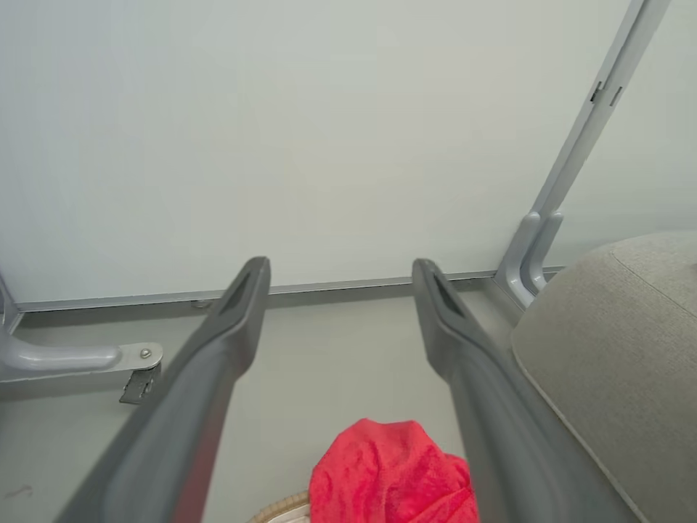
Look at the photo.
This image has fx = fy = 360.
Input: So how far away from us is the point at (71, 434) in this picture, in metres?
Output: 0.473
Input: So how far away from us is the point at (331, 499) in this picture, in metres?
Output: 0.333
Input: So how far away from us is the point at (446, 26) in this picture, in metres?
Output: 0.470
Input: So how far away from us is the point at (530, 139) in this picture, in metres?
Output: 0.639
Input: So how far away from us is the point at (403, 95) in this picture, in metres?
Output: 0.514
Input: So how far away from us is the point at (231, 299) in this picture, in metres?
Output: 0.087
